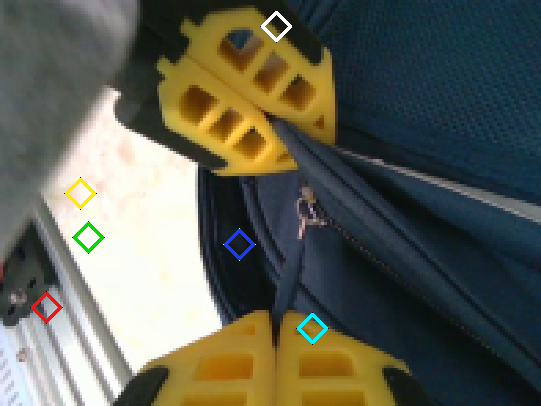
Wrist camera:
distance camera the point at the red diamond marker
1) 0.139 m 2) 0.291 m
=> 2
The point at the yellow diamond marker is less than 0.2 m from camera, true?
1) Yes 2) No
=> 2
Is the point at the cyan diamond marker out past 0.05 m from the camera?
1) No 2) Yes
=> 2
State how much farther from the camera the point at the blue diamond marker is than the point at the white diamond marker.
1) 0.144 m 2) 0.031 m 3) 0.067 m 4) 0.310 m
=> 3
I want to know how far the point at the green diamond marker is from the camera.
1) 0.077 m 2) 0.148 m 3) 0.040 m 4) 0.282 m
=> 4
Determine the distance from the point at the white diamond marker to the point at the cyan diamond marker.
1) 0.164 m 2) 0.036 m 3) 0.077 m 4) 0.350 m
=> 3
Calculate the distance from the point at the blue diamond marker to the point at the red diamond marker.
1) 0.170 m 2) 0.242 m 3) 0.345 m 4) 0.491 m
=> 2
